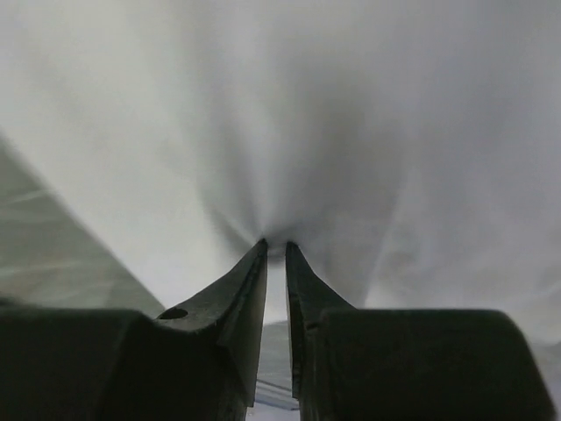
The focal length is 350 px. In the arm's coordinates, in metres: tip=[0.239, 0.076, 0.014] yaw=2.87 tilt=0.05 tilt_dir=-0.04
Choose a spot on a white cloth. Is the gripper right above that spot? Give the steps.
White cloth: at (380, 133)
Where the gripper would land: (275, 245)
Offset right in the picture ≈ 0.034 m
Offset up in the picture ≈ 0.061 m
Picture right, in the arm's axes = (cos(yaw), sin(yaw)) = (cos(2.87), sin(2.87)) = (-0.963, 0.268)
Picture up, in the arm's axes = (-sin(yaw), cos(yaw)) = (-0.268, -0.963)
Move = offset right · picture right + offset up · picture up = 0.034 · (-0.963, 0.268) + 0.061 · (-0.268, -0.963) = (-0.049, -0.050) m
Goal = tip + move = (0.239, 0.076) + (-0.049, -0.050) = (0.190, 0.026) m
Distance to move = √((-0.049)² + (-0.050)²) = 0.070 m
Lined up (within 0.02 m)? 0.070 ≥ 0.02, so no
